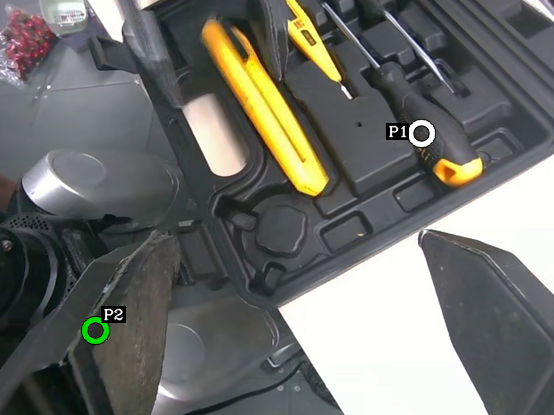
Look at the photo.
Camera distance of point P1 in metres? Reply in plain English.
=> The camera depth at point P1 is 0.194 m.
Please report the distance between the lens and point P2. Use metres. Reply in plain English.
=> From the look of it, point P2 is 0.057 m from the camera.
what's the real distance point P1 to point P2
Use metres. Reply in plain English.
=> As the crow flies, point P1 to point P2 is 0.187 m.
